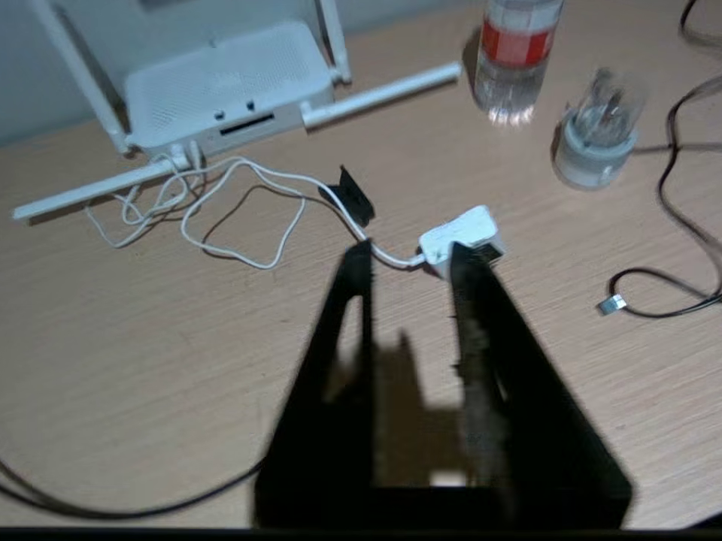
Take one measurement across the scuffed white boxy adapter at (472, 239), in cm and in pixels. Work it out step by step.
Actual span ≈ 6.2 cm
Endpoints: (426, 262), (497, 227)
Apparent span = √((497 − 426)² + (262 − 227)²) = 79 px
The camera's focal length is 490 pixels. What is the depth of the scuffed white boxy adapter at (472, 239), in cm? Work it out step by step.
Depth = focal length × actual span ÷ apparent span = 490 × 6.2 ÷ 79 = 38.5 cm
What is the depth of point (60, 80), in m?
0.503
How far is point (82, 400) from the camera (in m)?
0.405
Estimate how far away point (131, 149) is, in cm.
53.0
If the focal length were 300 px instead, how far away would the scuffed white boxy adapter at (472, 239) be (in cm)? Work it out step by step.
Depth = focal length × actual span ÷ apparent span = 300 × 6.2 ÷ 79 = 23.5 cm
